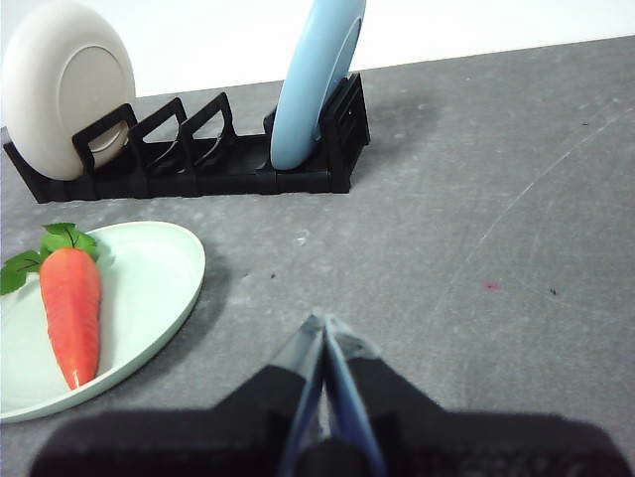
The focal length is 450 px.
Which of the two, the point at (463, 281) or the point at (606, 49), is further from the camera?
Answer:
The point at (606, 49).
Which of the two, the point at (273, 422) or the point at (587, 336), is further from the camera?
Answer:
The point at (587, 336).
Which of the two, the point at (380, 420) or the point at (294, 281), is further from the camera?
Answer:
The point at (294, 281).
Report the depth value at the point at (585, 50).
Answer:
Approximately 60.3 centimetres.
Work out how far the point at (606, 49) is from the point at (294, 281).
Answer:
Approximately 55.1 centimetres.
